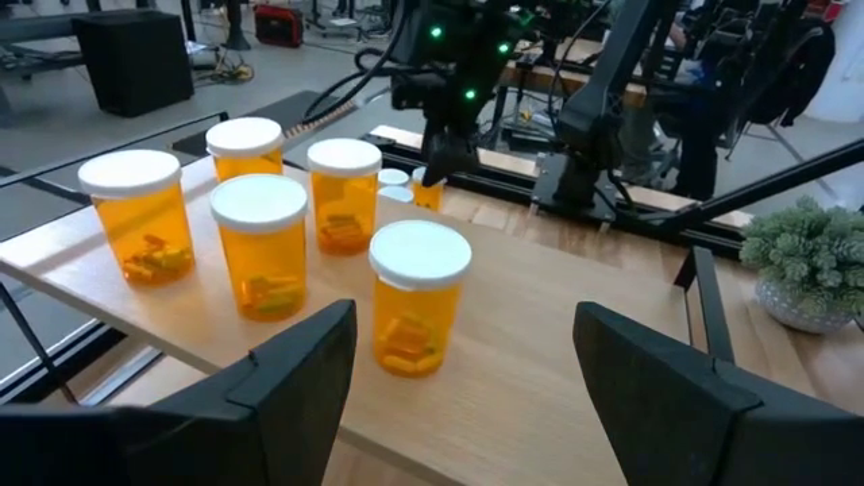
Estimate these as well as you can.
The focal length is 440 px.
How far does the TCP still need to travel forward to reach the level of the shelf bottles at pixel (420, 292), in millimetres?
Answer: approx. 67 mm
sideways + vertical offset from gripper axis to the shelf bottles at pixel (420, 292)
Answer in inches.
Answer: left: 0.6 in, down: 0.9 in
